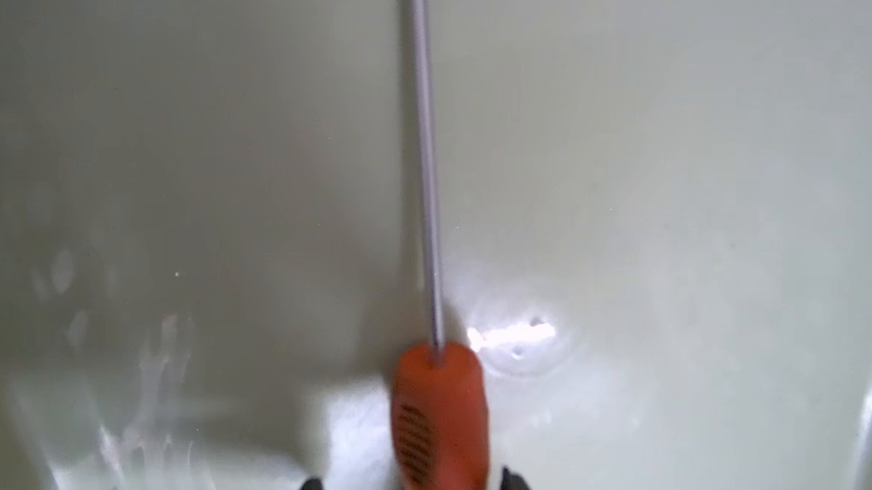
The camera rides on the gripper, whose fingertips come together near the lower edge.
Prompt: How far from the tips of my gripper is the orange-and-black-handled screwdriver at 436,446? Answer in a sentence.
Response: From the end effector fingertips to the orange-and-black-handled screwdriver at 436,446 it is 16mm.

